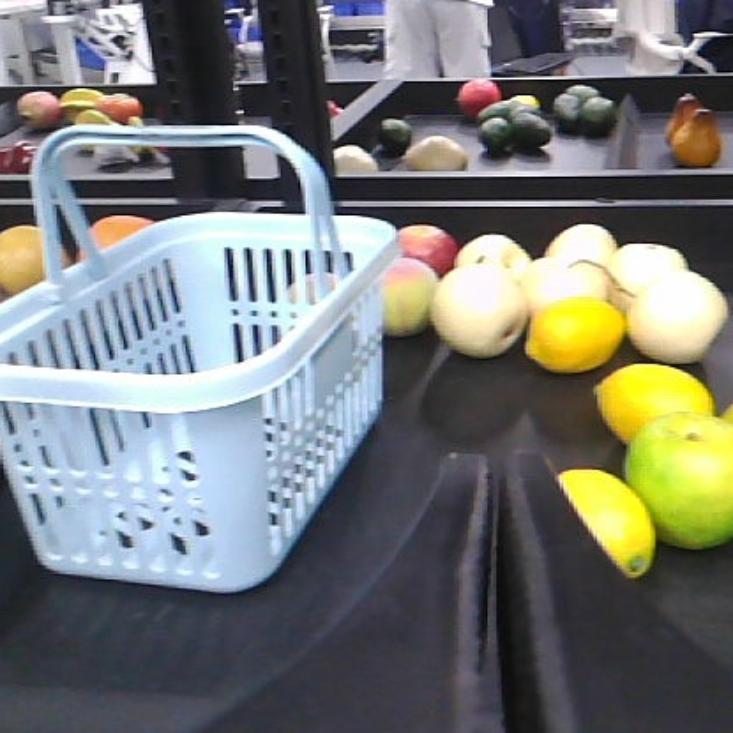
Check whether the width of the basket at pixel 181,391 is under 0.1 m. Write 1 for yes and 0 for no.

0

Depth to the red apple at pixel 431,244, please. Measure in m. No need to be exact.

About 0.90 m

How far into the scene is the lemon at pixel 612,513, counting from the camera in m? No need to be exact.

About 0.50 m

